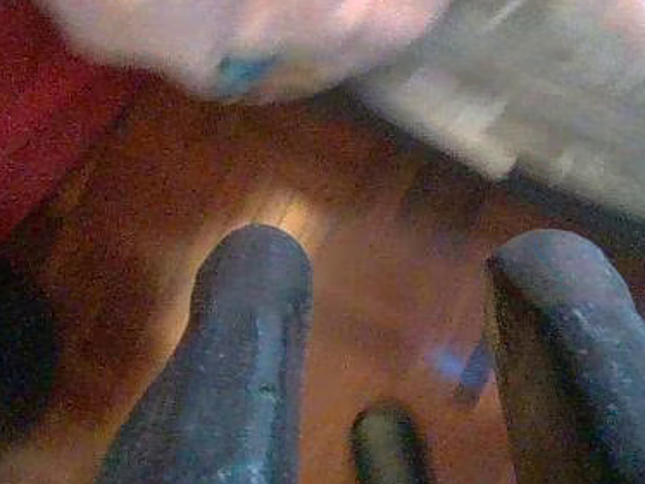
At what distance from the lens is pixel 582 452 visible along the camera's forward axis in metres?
0.07

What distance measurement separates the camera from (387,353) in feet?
2.13

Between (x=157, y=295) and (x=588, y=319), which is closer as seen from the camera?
(x=588, y=319)

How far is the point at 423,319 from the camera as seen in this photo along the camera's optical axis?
65.1cm

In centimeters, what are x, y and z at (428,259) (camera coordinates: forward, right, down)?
(65.2, 10.1, 1.7)

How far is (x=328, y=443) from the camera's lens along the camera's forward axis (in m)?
0.65

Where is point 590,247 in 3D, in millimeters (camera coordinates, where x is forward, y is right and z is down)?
(91, 36, 1)

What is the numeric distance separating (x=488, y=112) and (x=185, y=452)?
340 mm

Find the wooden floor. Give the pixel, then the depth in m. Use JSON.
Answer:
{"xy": [325, 247], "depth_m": 0.658}

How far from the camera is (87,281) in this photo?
2.200ft

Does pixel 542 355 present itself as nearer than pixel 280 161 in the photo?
Yes

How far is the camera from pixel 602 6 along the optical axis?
9.62 inches

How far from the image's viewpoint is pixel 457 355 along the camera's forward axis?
0.65 metres

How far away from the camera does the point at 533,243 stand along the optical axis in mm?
93

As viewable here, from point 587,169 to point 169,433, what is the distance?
369 mm

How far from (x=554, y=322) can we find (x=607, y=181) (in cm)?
34.6

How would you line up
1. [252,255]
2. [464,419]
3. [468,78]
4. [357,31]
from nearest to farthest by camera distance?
[252,255] → [357,31] → [468,78] → [464,419]
